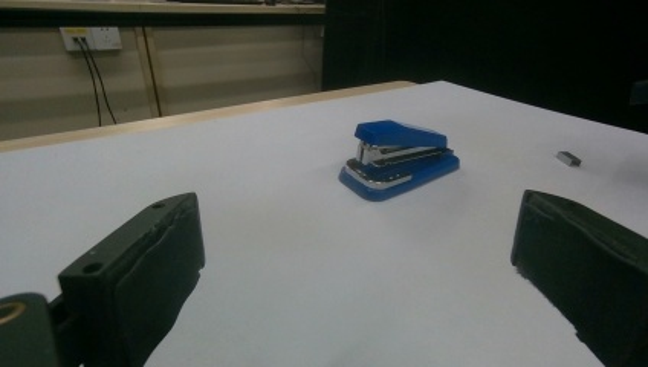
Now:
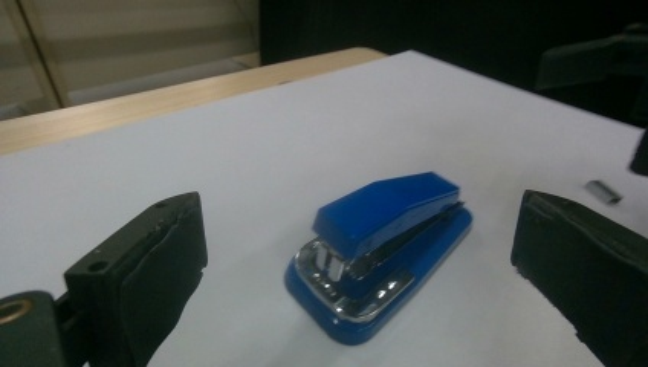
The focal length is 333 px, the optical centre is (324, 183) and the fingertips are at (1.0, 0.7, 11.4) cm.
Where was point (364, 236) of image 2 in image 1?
[380, 133]
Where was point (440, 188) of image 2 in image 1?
[432, 133]
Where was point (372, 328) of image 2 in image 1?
[384, 194]
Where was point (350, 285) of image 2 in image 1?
[370, 168]
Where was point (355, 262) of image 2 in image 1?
[375, 154]
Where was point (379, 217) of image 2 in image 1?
[388, 129]
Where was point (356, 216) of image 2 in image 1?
[376, 127]
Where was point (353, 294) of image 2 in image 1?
[372, 173]
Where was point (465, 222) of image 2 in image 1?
[453, 163]
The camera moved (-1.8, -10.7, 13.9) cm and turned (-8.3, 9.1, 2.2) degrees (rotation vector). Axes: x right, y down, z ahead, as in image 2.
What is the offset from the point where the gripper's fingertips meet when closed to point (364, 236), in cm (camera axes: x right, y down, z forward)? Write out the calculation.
Match in image 1: (380, 133)
Lens distortion: small
With the camera's turn undone = (380, 133) rotated by (8.3, -9.1, -2.2) degrees = (325, 82)
Parallax in y = 82 - 236 = -154 px
Pixels from centre = 82 - 183 = -101 px
Depth = (focal length · move down - pixels from centre · move ahead) / parallax = (333 · (-10.7) - (-101) · 13.9) / (-154) = (-3563.1 - (-1403.9)) / (-154) = -2159.2 / (-154) = 14.0 cm
Right of the camera = (x - centre x) · depth / focal length = (364 - 324) · 14.0 / 333 = 1.7 cm
Down from the camera = (y - centre y) · depth / focal length = (236 - 183) · 14.0 / 333 = 2.2 cm
Offset = (right, down, depth) - fingertips = (1.7, 2.2, 14.0) - (1.0, 0.7, 11.4) = (0.7, 1.5, 2.6) cm
If I closed now, would that point be between the fingertips? no
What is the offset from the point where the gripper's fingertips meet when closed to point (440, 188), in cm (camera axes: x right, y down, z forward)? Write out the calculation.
Match in image 1: (432, 133)
Lens distortion: small
With the camera's turn undone = (432, 133) rotated by (8.3, -9.1, -2.2) degrees = (376, 82)
Parallax in y = 82 - 188 = -106 px
Pixels from centre = 82 - 183 = -101 px
Depth = (focal length · move down - pixels from centre · move ahead) / parallax = (333 · (-10.7) - (-101) · 13.9) / (-106) = (-3563.1 - (-1403.9)) / (-106) = -2159.2 / (-106) = 20.4 cm
Right of the camera = (x - centre x) · depth / focal length = (440 - 324) · 20.4 / 333 = 7.1 cm
Down from the camera = (y - centre y) · depth / focal length = (188 - 183) · 20.4 / 333 = 0.3 cm
Offset = (right, down, depth) - fingertips = (7.1, 0.3, 20.4) - (1.0, 0.7, 11.4) = (6.1, -0.4, 9.0) cm
If I closed now, would that point be between the fingertips? no
